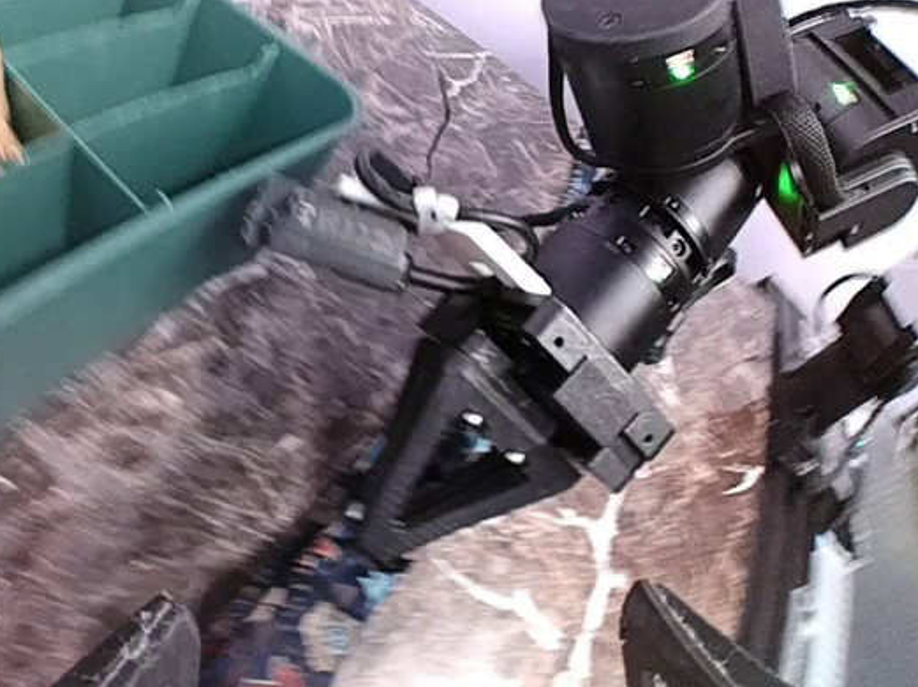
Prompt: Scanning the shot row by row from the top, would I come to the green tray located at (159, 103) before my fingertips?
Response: yes

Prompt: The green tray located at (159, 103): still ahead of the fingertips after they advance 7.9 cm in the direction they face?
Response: yes

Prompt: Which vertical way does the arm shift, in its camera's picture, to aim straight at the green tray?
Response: up

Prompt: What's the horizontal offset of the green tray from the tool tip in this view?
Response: left by 10.0 cm

